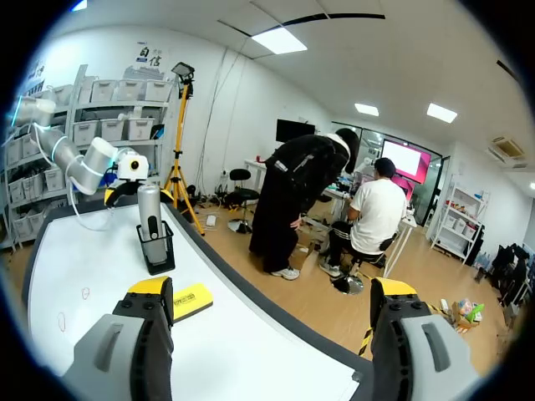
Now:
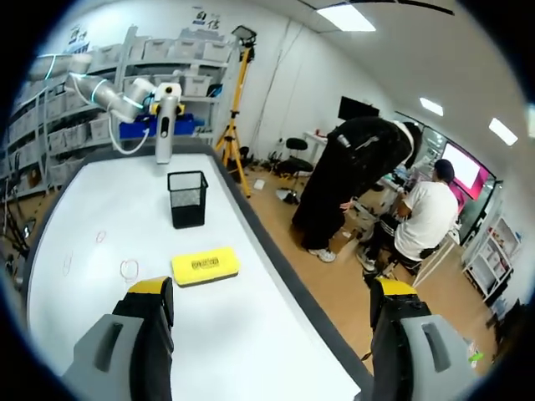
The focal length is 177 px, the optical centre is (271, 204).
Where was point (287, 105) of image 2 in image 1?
[226, 137]
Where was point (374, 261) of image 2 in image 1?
[338, 267]
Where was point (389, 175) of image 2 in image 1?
[333, 184]
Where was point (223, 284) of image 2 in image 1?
[203, 315]
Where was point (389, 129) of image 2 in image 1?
[323, 144]
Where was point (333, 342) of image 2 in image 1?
[311, 339]
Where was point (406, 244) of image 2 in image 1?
[363, 242]
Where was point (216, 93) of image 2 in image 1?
[159, 134]
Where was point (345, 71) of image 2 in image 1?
[279, 93]
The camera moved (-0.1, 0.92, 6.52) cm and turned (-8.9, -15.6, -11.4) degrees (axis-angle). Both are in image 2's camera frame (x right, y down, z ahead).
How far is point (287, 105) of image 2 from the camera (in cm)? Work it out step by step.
Same point in image 1: (226, 137)
Lens distortion: too large to triangulate
Depth by eye ≈ 258.4 cm
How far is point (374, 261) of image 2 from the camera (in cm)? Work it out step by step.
Same point in image 1: (338, 267)
Lens distortion: too large to triangulate
Depth by eye ≈ 139.3 cm
